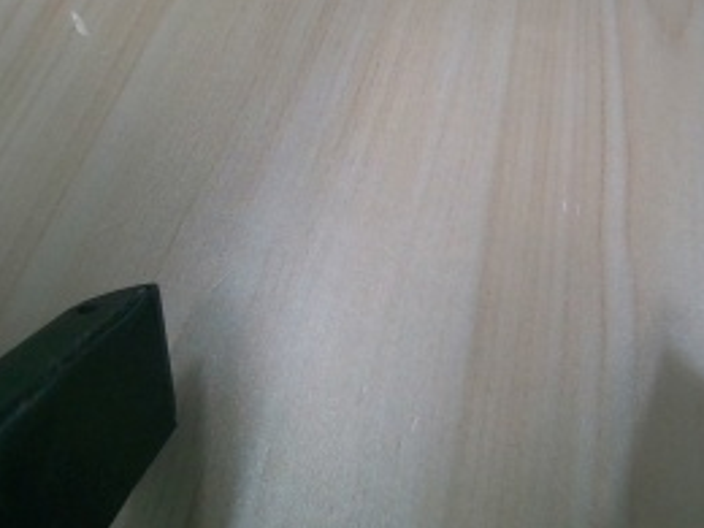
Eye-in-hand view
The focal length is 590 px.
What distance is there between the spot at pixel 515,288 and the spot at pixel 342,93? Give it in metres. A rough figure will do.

Approximately 0.06 metres.

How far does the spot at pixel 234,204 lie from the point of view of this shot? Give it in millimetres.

It's 118 millimetres away.

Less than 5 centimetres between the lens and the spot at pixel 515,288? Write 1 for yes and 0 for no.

0

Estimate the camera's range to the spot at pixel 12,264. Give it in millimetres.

Roughly 114 millimetres from the viewpoint.

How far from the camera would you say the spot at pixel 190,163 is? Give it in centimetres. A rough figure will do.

Approximately 12 centimetres.

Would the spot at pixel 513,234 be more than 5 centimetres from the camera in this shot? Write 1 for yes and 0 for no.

1

